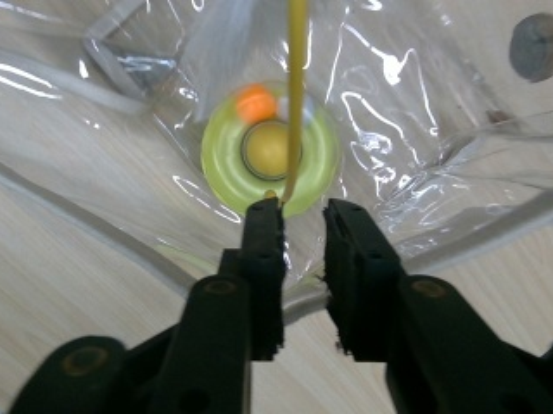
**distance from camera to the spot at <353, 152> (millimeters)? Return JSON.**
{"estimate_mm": 294}

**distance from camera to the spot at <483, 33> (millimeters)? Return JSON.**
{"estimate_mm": 290}

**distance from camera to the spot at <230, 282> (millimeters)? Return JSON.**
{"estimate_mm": 74}

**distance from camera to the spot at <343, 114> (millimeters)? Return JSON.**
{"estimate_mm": 287}

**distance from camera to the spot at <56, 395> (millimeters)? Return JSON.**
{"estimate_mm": 48}

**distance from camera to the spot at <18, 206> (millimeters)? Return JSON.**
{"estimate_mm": 264}

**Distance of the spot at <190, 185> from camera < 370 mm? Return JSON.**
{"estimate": true}

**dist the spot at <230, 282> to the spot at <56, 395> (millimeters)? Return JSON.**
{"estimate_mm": 34}

